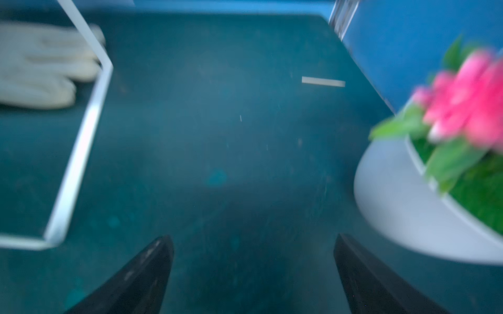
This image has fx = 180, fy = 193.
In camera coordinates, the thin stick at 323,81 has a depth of 258 millimetres.
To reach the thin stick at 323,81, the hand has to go right.
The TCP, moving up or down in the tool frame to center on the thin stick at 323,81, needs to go 57 millimetres up.
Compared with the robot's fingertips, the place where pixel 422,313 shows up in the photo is lower.
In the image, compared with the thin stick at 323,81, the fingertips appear lower.
